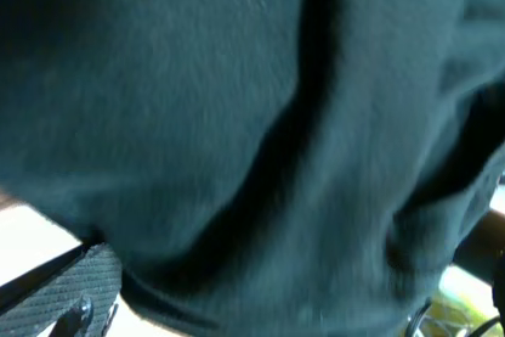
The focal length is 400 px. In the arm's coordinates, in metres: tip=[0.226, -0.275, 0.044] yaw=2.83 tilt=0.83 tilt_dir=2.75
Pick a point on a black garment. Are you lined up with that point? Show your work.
Black garment: at (223, 73)
Spot straight below the gripper: (272, 233)
Error right in the picture: about 0.000 m
Error up in the picture: about 0.041 m
Picture right, in the arm's axes = (cos(yaw), sin(yaw)) = (cos(2.83), sin(2.83)) = (-0.952, 0.307)
Picture up, in the arm's axes = (-sin(yaw), cos(yaw)) = (-0.307, -0.952)
Move = error right * picture right + error up * picture up = 0.000 * (-0.952, 0.307) + 0.041 * (-0.307, -0.952) = (-0.013, -0.039) m
Goal = tip + move = (0.226, -0.275) + (-0.013, -0.039) = (0.213, -0.314) m
Distance to move = sqrt((-0.013)^2 + (-0.039)^2) = 0.041 m
Lined up (within 0.02 m)? 0.041 >= 0.02, so no
